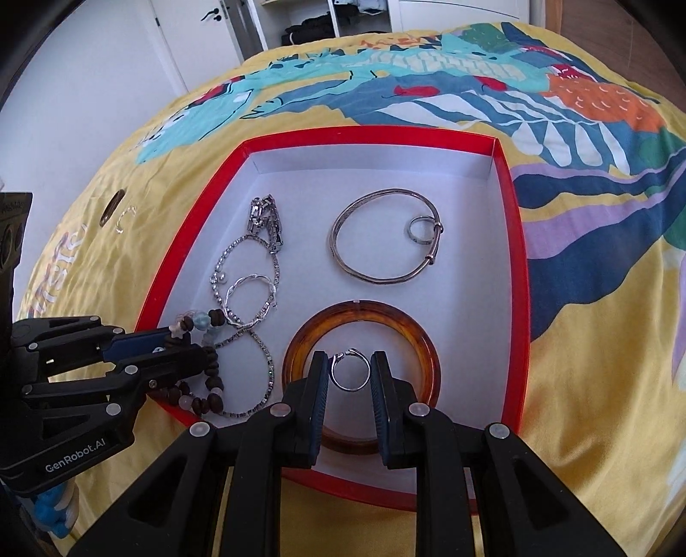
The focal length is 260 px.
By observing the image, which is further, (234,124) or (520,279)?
(234,124)

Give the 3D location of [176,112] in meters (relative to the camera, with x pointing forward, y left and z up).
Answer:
(0.542, 0.534, 0.555)

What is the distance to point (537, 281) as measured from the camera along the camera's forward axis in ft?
0.40

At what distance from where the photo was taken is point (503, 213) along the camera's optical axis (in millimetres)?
128

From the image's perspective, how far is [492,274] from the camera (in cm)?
12.9

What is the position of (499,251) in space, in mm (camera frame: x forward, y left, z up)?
(129, -83, 23)

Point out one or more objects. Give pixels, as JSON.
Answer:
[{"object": "small silver ring", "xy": [350, 376]}, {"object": "amber bangle", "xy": [360, 315]}]

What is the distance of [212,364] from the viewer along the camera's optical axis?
0.13m

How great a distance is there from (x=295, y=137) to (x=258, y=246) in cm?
9.2

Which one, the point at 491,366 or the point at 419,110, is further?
the point at 419,110

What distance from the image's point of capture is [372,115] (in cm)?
22.6

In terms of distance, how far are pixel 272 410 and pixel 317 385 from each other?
0.02 metres

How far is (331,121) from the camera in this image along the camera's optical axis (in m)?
0.24

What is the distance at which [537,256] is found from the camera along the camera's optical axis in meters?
0.13

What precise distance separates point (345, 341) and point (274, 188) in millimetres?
143

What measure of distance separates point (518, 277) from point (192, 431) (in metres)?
0.14

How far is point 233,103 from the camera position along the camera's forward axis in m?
0.38

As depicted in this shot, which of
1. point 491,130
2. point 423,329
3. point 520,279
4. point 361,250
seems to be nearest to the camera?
point 520,279
